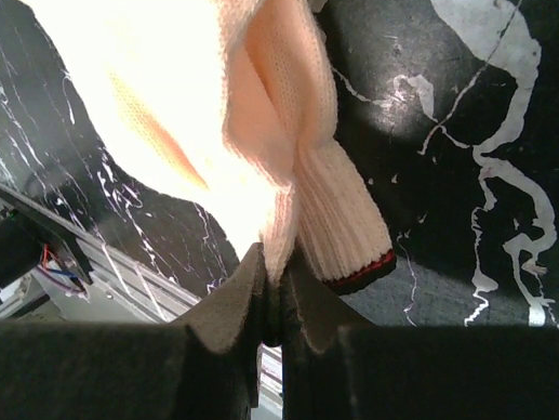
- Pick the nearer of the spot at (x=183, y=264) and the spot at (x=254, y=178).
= spot at (x=254, y=178)
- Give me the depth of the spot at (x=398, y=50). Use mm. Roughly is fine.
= 97
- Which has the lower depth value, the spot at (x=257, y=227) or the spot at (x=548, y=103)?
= spot at (x=548, y=103)
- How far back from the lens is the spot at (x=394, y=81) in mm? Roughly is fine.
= 103
